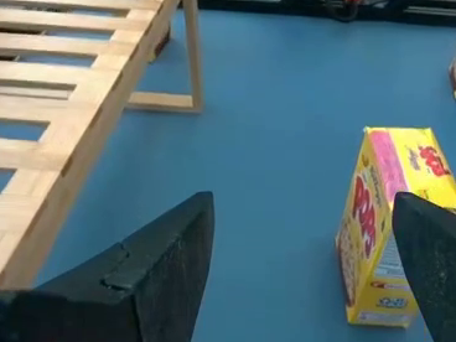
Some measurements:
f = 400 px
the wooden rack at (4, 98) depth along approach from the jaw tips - 7.4 cm.
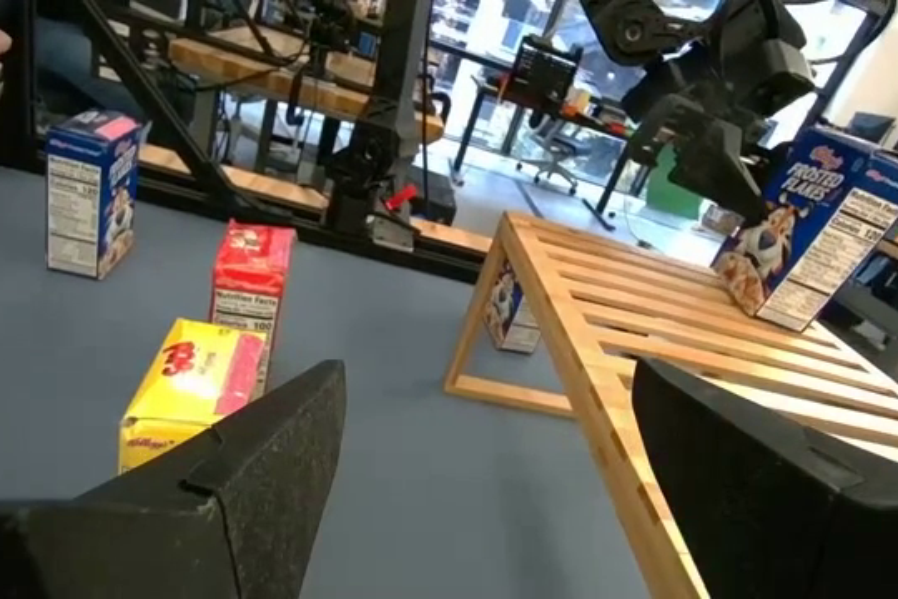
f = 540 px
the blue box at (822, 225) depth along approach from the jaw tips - 23.8 cm.
